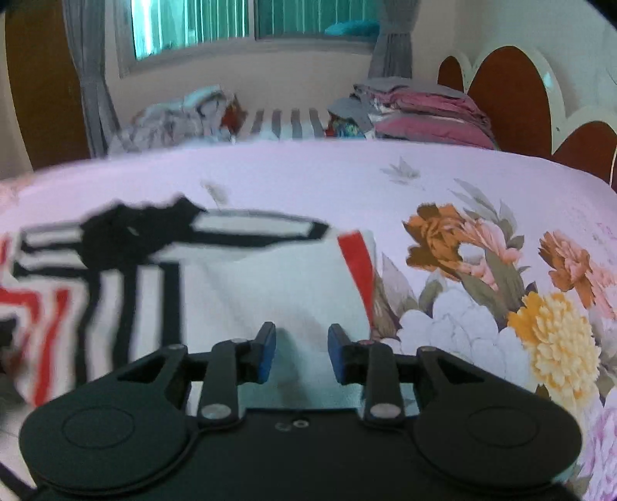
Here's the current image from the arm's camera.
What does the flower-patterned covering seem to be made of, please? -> Fabric
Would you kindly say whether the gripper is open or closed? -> Open
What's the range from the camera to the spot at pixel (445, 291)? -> 206 millimeters.
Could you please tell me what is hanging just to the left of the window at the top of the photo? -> A grey curtain
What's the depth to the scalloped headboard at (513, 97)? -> 777 millimeters.
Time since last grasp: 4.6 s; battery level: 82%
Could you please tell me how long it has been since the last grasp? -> 4.6 s
